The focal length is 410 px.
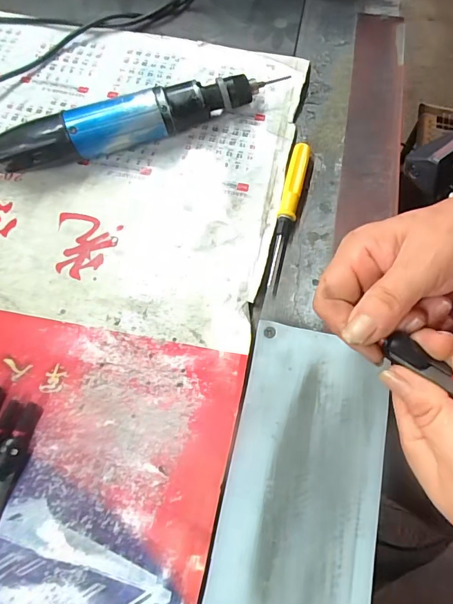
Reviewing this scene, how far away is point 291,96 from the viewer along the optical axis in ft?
1.11

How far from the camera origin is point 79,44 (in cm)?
38.9

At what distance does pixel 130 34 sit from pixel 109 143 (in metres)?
0.14

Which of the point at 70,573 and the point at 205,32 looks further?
the point at 205,32

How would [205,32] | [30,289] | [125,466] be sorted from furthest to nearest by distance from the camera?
[205,32] → [30,289] → [125,466]

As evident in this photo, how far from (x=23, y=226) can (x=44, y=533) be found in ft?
0.69

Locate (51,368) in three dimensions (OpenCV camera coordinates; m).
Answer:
(-0.115, 0.041, 0.313)

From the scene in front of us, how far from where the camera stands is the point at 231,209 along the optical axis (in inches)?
12.84

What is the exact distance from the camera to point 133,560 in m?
0.28

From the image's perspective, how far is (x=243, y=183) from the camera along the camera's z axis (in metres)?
0.33

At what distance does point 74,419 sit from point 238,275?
0.14 meters

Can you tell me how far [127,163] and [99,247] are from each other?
7.6 cm

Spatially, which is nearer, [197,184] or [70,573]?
[70,573]

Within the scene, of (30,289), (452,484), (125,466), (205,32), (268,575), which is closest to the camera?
(452,484)

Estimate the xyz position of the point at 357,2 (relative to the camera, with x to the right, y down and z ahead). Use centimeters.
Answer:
(13.2, -30.7, 36.7)

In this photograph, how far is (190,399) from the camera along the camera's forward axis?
29.6 centimetres

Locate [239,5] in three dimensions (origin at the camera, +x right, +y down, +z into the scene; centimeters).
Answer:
(1.2, -30.6, 38.6)

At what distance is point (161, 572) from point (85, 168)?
0.944 feet

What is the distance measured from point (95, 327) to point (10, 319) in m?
0.06

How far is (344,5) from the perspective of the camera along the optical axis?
37.1 centimetres

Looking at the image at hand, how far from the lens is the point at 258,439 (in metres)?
0.28

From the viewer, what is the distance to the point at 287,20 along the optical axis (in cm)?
36.8

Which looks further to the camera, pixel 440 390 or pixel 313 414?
pixel 313 414
